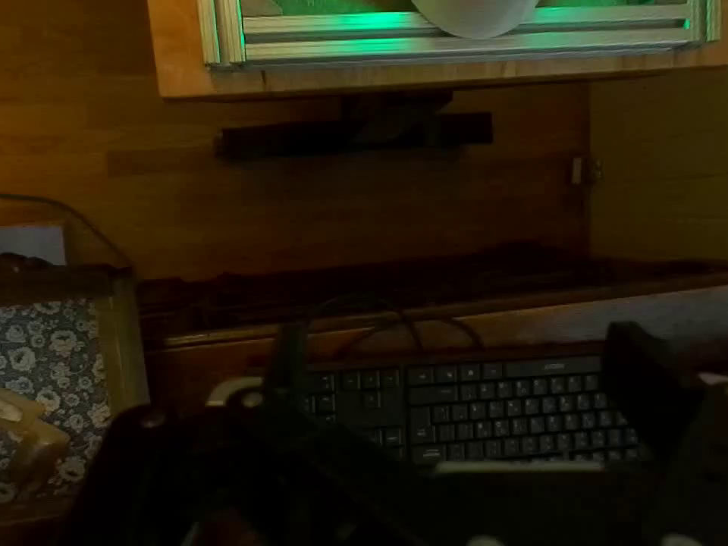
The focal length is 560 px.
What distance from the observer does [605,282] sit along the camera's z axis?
64.1 centimetres

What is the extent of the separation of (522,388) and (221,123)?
3.572ft

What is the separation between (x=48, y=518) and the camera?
41.6 centimetres

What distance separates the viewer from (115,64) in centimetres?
133.6

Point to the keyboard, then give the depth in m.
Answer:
[510,410], 0.542 m

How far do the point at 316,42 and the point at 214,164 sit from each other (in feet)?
3.000

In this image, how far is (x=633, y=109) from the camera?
1.309 m

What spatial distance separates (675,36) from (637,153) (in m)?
0.781

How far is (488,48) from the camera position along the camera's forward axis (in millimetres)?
546

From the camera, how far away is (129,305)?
47.4 cm

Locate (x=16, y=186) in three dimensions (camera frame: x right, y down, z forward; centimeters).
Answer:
(-85.2, -21.1, 134.8)

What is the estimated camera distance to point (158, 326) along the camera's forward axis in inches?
22.85

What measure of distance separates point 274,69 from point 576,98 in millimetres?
1160

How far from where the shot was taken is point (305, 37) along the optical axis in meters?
0.532

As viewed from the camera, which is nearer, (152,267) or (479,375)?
(479,375)

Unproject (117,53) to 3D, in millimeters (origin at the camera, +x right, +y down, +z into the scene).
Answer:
(-594, -530, 1333)

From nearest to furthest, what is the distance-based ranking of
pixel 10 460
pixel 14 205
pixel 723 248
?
pixel 10 460 < pixel 723 248 < pixel 14 205

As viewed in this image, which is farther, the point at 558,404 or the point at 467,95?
the point at 467,95
